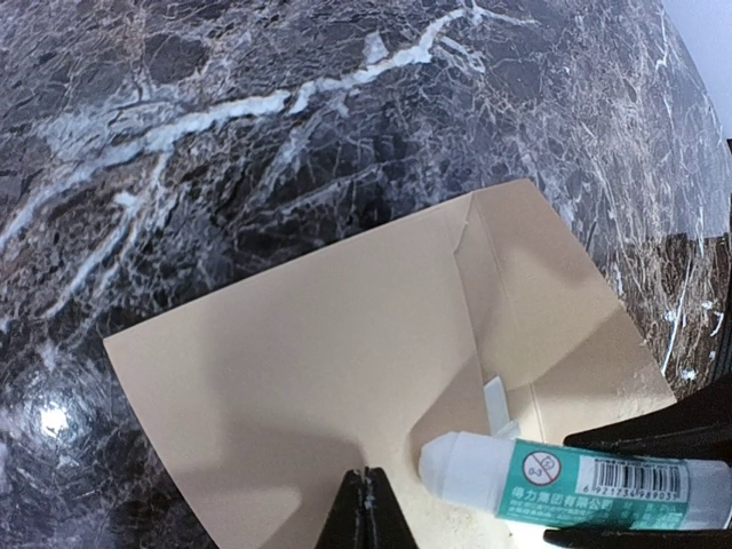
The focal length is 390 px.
the small white cap at <463, 466> relative to the jaws, all three axes please
(Unit: centimetres) right 2.5 cm / up 0.6 cm / back 0.0 cm
Distance, please: fingertips to the teal-and-white glue stick. (Unit: centimetres) 4.8 cm
